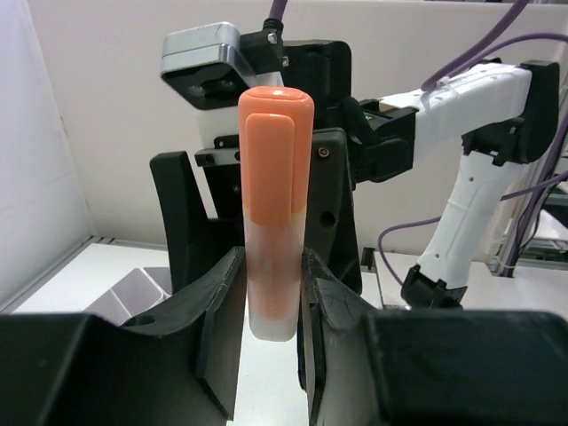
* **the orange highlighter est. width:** 23 millimetres
